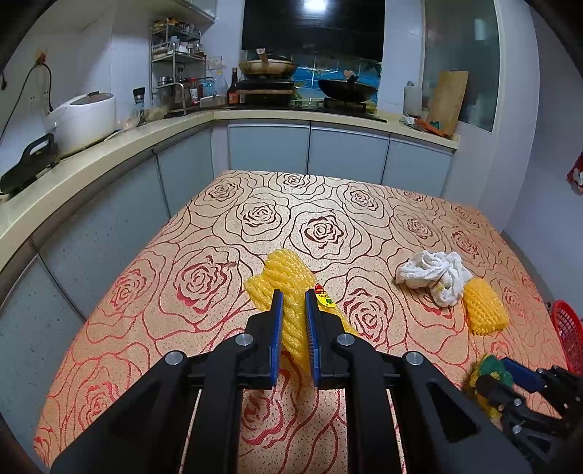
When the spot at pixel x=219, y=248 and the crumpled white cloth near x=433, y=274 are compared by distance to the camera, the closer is the crumpled white cloth near x=433, y=274.
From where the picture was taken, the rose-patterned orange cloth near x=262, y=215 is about 33.8 centimeters away.
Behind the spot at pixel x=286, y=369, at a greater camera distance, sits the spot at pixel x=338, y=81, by 68.5 centimeters.
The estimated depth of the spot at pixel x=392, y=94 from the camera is 115.8 centimeters.
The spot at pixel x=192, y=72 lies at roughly 99.0 centimeters from the camera.
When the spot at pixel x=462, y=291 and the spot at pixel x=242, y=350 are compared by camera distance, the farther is the spot at pixel x=462, y=291.
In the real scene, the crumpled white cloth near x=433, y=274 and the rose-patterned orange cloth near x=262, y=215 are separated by 24.7 centimeters, point to point.
